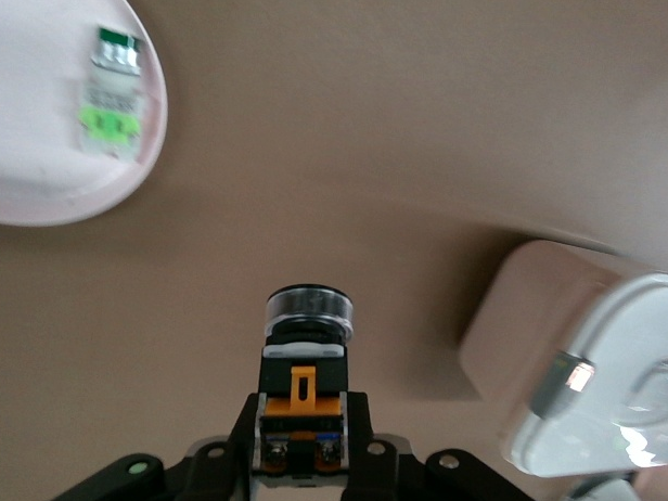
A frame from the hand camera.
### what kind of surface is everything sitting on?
a plain brownish-beige surface

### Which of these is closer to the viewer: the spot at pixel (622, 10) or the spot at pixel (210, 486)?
The spot at pixel (210, 486).

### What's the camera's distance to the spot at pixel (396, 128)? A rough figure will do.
0.37 m.

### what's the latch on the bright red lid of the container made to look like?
the lid isn't bright red, it's white, and its latch is grey.

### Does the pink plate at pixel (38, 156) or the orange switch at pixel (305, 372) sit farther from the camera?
The pink plate.

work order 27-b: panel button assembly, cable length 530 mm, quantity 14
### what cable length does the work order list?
530 mm

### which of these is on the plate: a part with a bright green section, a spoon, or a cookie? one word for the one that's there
part

